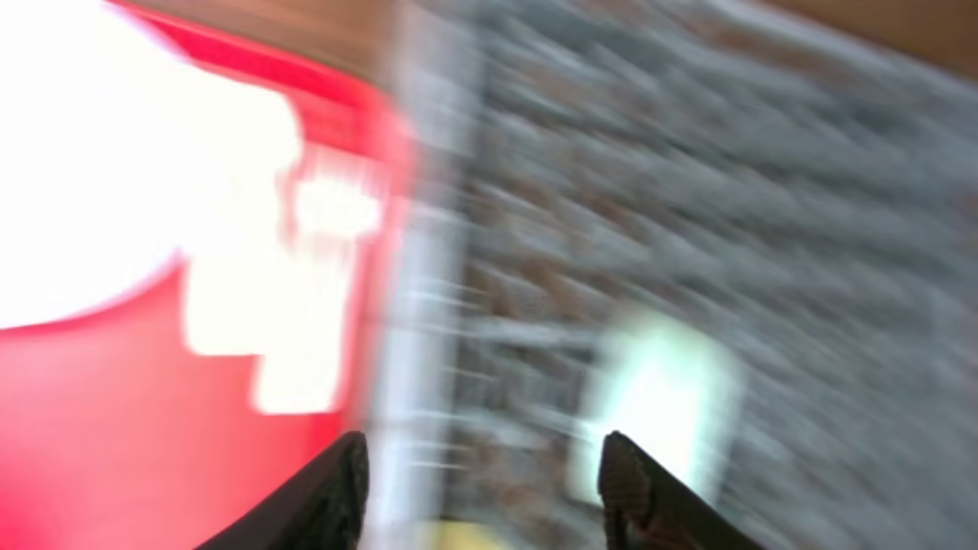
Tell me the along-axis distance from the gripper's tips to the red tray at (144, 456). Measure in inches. roughly 5.1 in
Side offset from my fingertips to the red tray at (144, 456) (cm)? left by 18.6 cm
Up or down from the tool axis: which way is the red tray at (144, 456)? down
